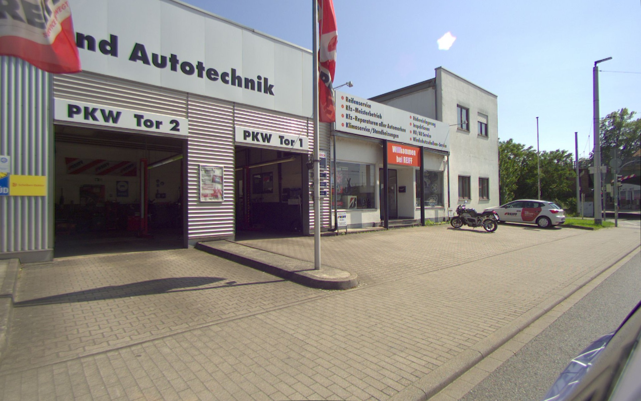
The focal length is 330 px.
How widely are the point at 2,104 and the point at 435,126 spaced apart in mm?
16979

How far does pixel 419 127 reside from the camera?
16722 mm

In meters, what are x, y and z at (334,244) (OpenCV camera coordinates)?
(0.57, 1.43, 10.23)

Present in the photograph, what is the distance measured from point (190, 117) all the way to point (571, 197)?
48.2 meters

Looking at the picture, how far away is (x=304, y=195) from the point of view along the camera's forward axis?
40.9ft

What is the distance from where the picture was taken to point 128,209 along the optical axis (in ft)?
51.7

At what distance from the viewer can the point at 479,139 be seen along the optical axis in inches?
869

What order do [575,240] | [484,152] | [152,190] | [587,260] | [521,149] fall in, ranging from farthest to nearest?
[521,149] → [484,152] → [152,190] → [575,240] → [587,260]

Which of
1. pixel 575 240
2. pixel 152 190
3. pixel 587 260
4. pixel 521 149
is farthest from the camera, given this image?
pixel 521 149

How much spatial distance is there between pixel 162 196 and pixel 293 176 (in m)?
7.68

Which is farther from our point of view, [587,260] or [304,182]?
[304,182]

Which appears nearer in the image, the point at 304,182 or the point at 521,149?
the point at 304,182

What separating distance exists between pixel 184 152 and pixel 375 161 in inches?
333

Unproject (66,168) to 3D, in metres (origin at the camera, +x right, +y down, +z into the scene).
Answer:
(-11.32, -1.23, 15.00)

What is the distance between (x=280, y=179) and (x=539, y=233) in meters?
11.8

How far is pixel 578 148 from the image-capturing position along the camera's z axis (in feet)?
124

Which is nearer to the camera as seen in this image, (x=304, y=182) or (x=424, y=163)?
(x=304, y=182)

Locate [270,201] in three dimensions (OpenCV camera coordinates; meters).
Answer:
(-2.20, 0.23, 16.15)

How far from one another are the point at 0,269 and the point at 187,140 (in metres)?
4.87

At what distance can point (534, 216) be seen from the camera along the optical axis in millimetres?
17904

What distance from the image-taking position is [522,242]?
1146 centimetres

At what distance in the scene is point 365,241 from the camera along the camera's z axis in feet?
36.4

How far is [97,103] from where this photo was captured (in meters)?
7.99
